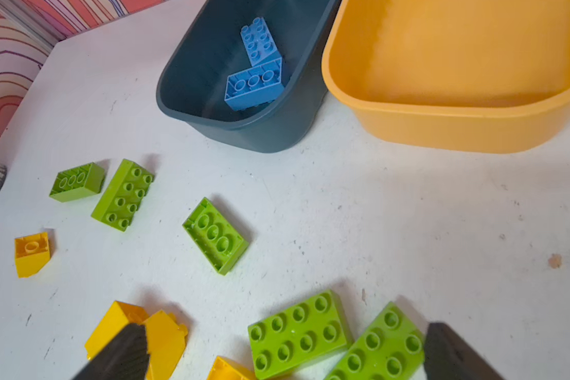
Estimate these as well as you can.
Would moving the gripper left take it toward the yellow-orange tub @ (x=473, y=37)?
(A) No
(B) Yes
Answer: A
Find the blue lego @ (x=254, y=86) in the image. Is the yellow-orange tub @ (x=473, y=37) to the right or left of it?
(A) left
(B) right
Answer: B
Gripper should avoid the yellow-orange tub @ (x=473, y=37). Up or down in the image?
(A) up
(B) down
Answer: B
